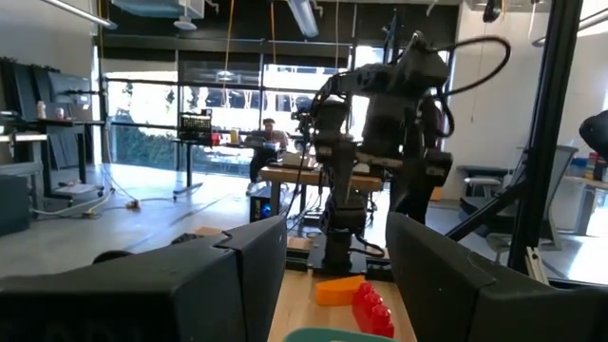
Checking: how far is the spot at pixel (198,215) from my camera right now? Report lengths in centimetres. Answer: 336.2 cm or so.
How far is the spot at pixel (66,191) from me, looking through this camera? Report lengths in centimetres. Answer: Roughly 339.2 cm.
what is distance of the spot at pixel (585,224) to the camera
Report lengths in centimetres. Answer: It's about 354.1 cm away.
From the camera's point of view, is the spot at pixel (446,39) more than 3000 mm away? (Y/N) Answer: Y
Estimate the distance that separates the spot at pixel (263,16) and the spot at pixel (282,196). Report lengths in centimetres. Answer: 316.2 cm
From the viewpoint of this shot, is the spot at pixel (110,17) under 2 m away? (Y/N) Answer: N
